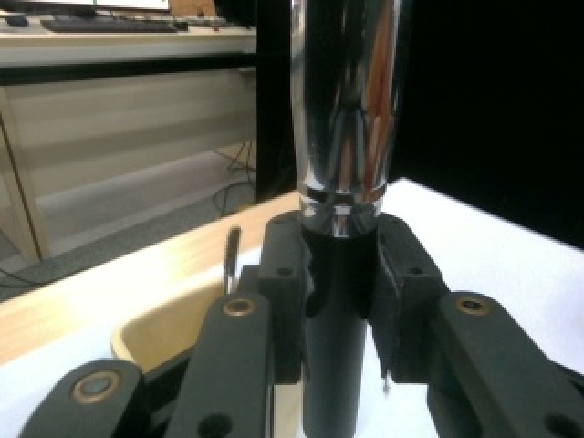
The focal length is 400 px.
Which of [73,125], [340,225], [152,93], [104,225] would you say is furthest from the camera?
[104,225]

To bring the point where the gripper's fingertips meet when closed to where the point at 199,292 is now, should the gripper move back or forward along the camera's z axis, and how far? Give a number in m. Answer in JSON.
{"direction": "forward", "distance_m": 0.119}

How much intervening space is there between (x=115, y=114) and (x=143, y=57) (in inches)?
17.40

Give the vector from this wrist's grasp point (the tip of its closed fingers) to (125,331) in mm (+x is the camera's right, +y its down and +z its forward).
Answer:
(-95, 49, 87)

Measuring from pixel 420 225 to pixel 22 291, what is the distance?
130.9cm

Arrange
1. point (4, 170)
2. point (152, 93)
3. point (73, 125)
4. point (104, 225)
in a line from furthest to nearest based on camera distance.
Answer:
point (104, 225) > point (152, 93) > point (73, 125) > point (4, 170)

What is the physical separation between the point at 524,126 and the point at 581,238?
0.923 ft

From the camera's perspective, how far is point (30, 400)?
27.4 cm

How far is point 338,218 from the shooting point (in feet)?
0.271

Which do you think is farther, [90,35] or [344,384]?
[90,35]

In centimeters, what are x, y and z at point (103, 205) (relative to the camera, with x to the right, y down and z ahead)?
(-79.2, -5.8, 166.5)

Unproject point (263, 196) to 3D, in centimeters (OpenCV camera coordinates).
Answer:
(-11.3, -9.1, 159.2)

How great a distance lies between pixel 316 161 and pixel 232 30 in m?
1.808

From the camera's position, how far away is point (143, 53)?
105.2 cm

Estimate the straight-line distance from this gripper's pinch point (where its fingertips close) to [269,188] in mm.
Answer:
1470

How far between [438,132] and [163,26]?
3.614 feet

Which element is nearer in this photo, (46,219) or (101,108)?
(101,108)

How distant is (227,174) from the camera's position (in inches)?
84.45

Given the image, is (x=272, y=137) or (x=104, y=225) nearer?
(x=272, y=137)

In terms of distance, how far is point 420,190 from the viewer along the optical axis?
0.635m

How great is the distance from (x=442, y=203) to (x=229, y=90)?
136.5cm

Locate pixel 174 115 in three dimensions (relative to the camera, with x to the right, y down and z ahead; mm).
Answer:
(-469, -412, 1583)

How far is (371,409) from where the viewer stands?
294 millimetres

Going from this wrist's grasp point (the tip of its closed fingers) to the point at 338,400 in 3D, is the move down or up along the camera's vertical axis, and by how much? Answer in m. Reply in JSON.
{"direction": "down", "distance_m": 0.042}

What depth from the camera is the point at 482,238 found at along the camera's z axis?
52.6 cm

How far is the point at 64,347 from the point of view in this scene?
31.4cm

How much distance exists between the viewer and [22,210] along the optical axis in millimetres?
1289
